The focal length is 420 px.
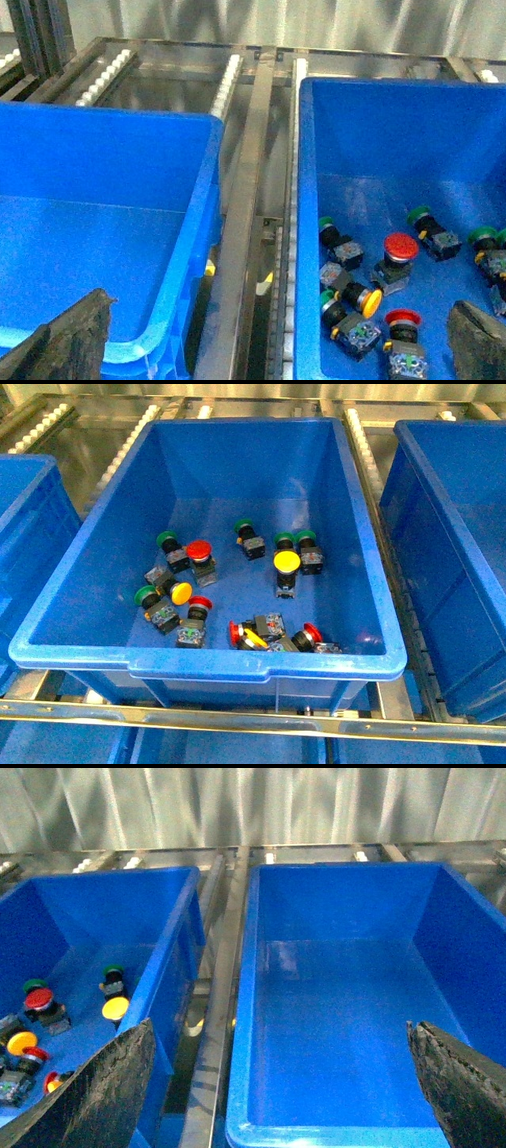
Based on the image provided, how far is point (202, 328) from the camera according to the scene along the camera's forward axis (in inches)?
17.64

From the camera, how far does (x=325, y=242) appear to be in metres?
0.59

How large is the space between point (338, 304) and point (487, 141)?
15.72 inches

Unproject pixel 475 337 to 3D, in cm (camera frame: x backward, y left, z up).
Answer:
(-9.0, -4.8, -3.2)

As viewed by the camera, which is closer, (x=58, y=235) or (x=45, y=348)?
(x=45, y=348)

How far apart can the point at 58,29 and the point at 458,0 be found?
92.5cm

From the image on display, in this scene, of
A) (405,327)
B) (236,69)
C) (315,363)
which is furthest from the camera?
(236,69)

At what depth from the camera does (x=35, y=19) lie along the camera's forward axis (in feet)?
2.94

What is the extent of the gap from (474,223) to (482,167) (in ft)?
0.41

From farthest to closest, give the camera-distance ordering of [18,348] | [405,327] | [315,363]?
[405,327] > [315,363] > [18,348]

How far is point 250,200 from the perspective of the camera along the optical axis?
0.60 metres

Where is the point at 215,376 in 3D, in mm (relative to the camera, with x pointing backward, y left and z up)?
(-393, 37, -181)

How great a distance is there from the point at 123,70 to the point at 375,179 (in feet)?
2.08

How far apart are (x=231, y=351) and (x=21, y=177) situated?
43.4 cm

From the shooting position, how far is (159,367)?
319 mm

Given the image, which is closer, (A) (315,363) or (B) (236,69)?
(A) (315,363)

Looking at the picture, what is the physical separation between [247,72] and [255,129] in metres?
0.26

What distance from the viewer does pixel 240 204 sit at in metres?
0.59

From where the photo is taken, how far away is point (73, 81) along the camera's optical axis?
3.087 feet

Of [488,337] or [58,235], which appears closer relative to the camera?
[488,337]

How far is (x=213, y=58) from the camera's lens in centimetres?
102.2

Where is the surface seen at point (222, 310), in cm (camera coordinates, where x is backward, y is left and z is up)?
(-45.2, 3.4, -13.3)

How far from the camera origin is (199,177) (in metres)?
0.44
